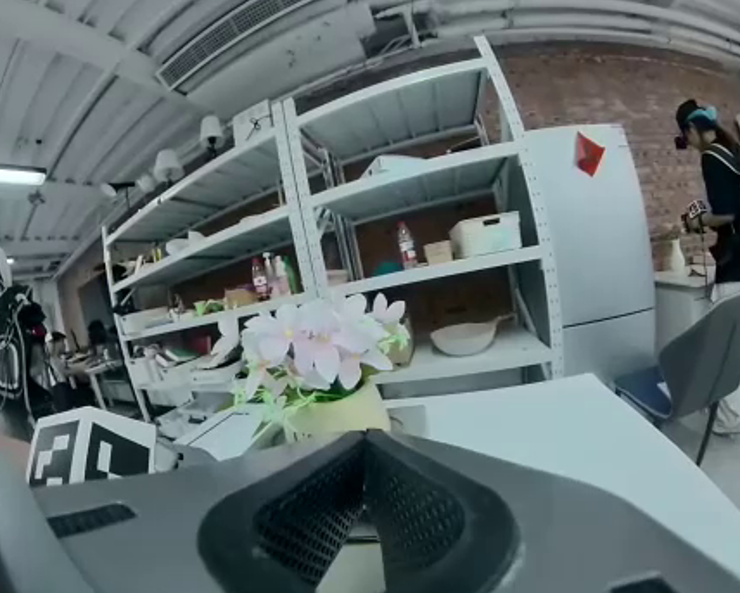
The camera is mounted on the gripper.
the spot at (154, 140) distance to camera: 1.91 meters
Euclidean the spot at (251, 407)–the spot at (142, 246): 2.66 meters
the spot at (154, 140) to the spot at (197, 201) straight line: 1.31 meters
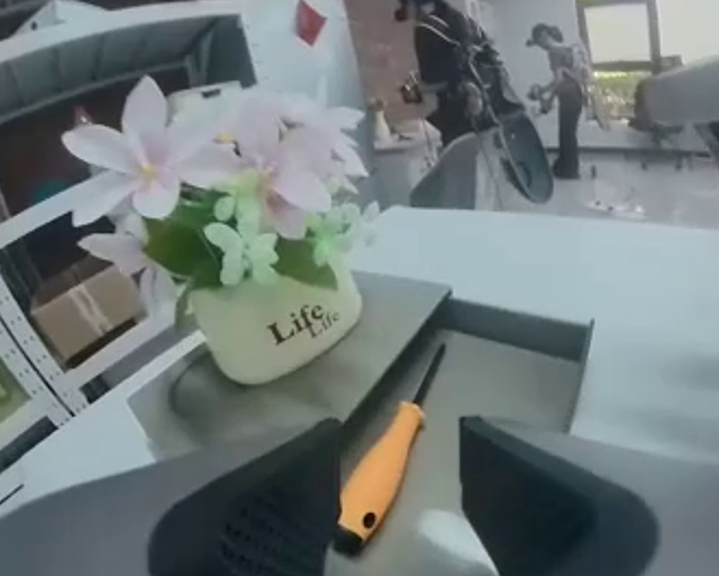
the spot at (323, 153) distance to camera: 0.17 meters
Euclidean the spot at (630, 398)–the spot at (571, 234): 0.27 meters
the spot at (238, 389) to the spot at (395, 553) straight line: 0.15 meters
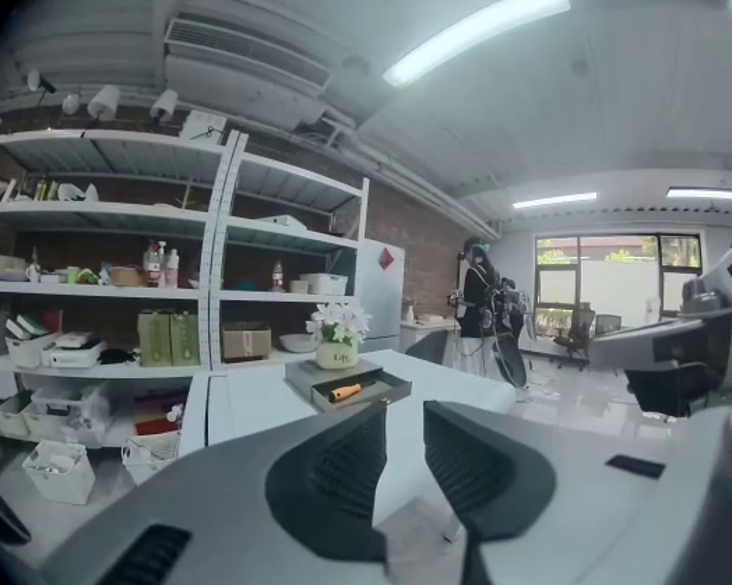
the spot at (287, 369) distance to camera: 0.59 meters
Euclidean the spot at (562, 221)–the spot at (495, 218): 1.43 meters
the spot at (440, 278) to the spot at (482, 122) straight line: 2.32 meters
